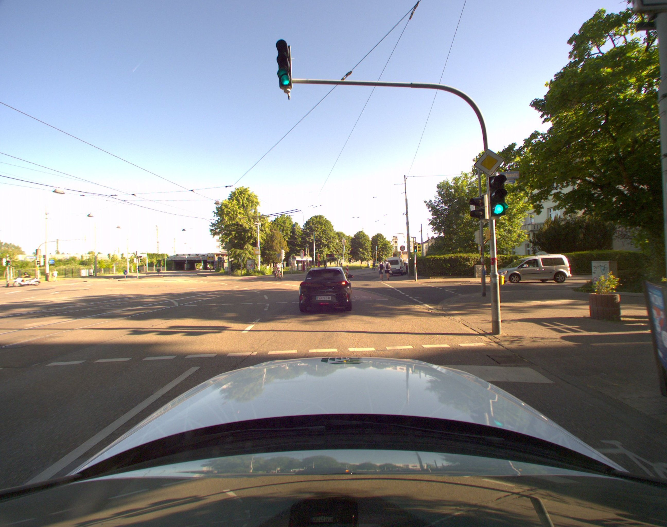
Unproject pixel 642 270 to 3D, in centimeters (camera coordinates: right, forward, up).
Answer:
(1323, 1085, -38)

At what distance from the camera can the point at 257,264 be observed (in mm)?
48603

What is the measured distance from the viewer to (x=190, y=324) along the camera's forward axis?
643 centimetres

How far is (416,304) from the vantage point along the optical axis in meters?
8.97

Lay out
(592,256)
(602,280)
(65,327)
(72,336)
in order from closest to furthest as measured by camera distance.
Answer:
1. (72,336)
2. (65,327)
3. (602,280)
4. (592,256)

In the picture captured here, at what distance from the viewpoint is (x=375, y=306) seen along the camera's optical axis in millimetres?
8744

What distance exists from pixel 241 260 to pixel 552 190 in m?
38.8

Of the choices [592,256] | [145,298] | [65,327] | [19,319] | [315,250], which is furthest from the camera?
[315,250]

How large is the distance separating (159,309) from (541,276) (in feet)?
69.0

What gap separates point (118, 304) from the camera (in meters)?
10.6

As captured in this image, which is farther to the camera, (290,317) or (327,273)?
(327,273)

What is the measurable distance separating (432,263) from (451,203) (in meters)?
8.61

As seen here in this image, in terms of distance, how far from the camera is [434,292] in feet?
39.9

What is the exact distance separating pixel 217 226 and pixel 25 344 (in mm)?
40031

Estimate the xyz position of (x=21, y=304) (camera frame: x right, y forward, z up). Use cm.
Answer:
(-1462, 1151, -194)

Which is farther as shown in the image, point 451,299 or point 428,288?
point 428,288

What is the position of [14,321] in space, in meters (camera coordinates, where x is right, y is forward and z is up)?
(-9.83, 7.57, -1.78)

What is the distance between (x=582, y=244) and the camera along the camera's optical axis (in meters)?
25.5

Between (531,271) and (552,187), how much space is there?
6.90 meters

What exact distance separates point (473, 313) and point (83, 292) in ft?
75.4

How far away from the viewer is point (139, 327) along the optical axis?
20.4ft

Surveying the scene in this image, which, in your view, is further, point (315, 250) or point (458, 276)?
point (315, 250)

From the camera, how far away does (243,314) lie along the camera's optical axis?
759 centimetres
